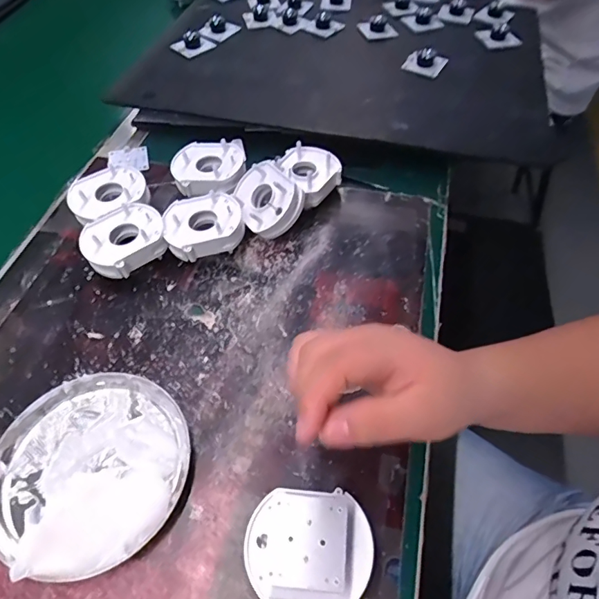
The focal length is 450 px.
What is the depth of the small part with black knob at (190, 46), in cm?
58.2
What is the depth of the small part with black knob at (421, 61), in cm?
54.7
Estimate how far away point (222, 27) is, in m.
0.604
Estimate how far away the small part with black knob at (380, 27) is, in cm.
60.3
